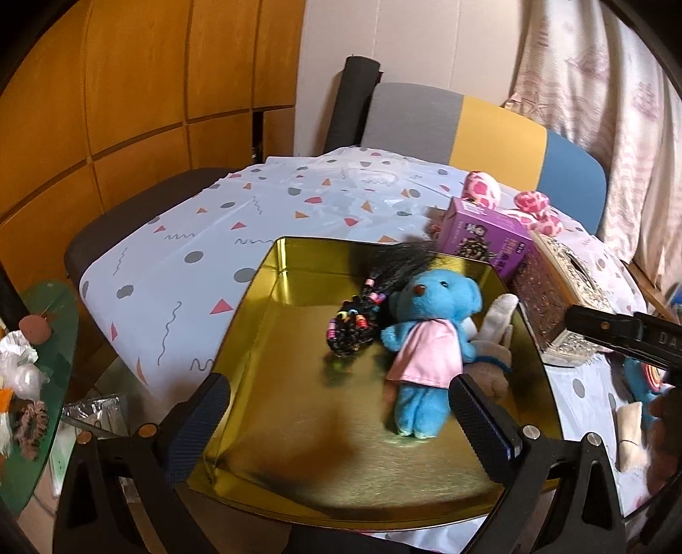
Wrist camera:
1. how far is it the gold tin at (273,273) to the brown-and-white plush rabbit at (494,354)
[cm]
around 24.5 centimeters
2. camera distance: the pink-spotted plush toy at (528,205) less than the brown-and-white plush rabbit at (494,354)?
no
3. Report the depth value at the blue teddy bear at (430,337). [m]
around 0.204 meters
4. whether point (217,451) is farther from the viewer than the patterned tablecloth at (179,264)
no
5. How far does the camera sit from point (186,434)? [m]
around 0.066 meters
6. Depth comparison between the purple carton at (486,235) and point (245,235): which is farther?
point (245,235)
